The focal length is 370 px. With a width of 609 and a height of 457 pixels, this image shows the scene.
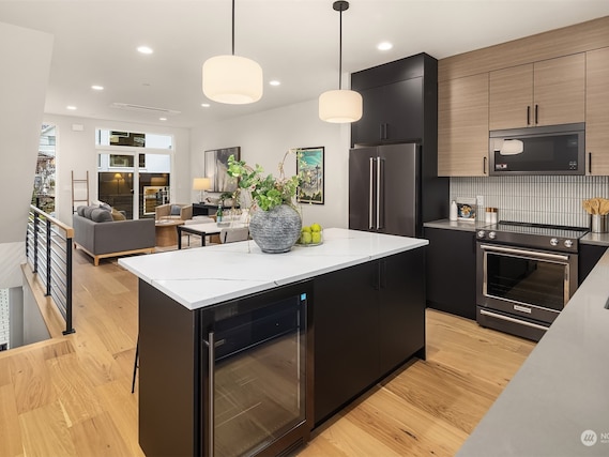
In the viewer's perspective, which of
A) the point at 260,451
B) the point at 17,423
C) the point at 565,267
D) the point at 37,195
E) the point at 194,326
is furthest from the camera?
the point at 37,195

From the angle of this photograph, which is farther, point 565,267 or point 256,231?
point 565,267

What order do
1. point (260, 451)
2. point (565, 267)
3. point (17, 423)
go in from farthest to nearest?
point (565, 267), point (17, 423), point (260, 451)

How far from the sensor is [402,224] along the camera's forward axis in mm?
3733

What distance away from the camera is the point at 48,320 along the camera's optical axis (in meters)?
3.58

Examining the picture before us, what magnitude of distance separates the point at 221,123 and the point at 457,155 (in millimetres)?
5934

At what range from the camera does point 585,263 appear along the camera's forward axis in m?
2.74

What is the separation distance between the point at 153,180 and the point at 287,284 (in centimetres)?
854

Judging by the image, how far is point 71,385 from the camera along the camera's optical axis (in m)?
2.45

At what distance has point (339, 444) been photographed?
1886mm

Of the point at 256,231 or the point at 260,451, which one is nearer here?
the point at 260,451

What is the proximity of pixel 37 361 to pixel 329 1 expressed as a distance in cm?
337

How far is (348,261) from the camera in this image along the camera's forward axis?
2.00m

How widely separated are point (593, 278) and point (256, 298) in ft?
4.97

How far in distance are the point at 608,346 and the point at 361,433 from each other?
1.38 metres

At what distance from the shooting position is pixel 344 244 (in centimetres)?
251

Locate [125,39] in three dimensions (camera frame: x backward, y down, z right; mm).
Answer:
(-3509, -1764, -1660)

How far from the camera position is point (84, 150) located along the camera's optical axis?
8130 mm

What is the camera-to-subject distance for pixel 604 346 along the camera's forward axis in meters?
0.95

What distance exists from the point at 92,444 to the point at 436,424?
1.81 m

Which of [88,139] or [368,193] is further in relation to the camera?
[88,139]

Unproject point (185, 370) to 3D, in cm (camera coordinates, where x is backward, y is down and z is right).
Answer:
(-146, 56, -46)

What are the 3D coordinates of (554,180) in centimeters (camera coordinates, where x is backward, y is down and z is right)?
(-337, -45, 234)
